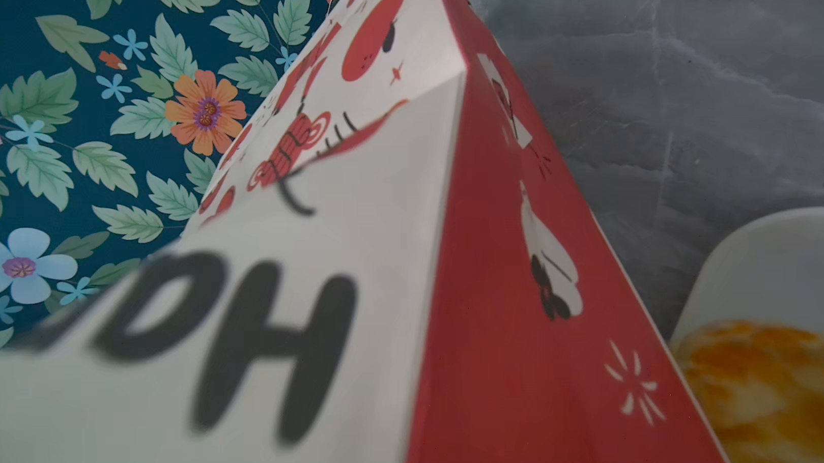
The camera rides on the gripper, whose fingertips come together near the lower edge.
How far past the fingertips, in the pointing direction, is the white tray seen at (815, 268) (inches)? 2in
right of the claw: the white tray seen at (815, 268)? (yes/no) Yes
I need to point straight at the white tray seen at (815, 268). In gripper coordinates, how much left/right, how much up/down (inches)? 6in right, 1in up
